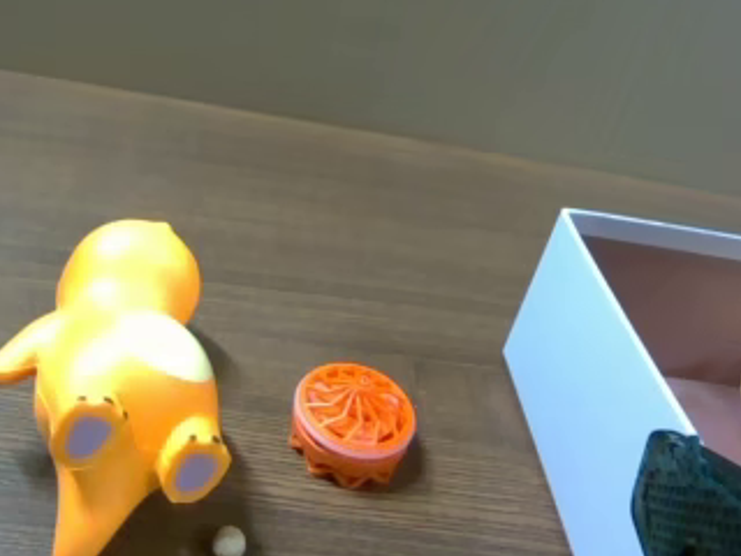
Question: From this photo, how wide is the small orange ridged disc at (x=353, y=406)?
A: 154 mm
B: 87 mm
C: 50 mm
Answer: C

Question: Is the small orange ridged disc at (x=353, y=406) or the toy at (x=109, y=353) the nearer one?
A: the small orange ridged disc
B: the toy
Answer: B

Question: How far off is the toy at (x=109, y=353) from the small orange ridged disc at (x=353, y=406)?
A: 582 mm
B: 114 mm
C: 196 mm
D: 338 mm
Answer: B

